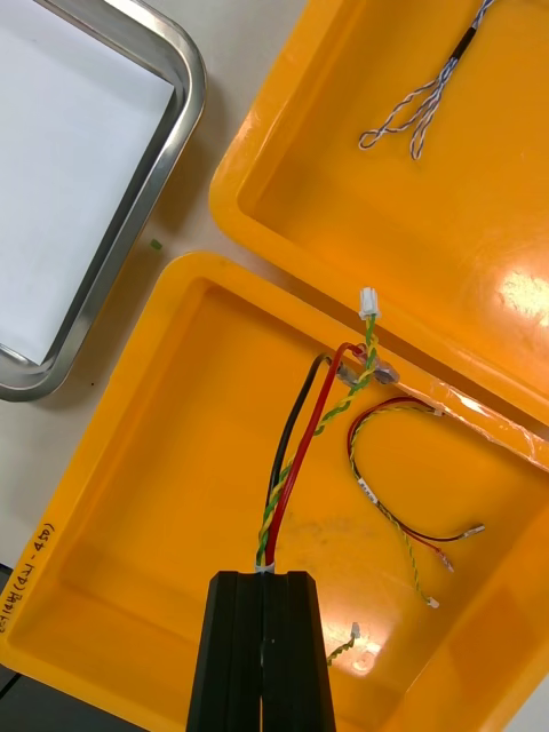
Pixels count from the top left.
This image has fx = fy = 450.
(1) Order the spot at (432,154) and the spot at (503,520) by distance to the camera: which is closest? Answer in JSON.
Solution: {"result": "spot at (432,154)"}
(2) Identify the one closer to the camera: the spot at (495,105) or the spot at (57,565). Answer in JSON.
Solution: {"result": "spot at (495,105)"}
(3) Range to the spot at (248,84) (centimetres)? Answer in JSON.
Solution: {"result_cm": 28.9}
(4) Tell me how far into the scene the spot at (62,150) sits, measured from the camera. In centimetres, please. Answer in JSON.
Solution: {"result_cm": 29.5}
